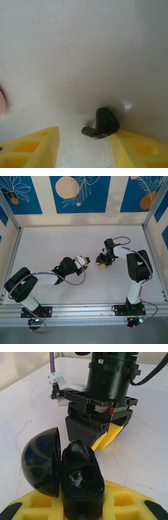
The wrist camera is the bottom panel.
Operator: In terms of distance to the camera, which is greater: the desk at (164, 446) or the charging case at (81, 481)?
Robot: The desk.
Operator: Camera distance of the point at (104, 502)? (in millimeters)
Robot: Roughly 64 millimeters.
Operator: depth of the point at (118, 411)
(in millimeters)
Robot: Roughly 176 millimeters.
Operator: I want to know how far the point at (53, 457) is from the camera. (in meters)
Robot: Roughly 0.063 meters.
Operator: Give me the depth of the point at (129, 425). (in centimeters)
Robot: Roughly 28.8 centimeters.
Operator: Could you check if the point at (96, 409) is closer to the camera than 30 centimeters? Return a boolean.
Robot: True
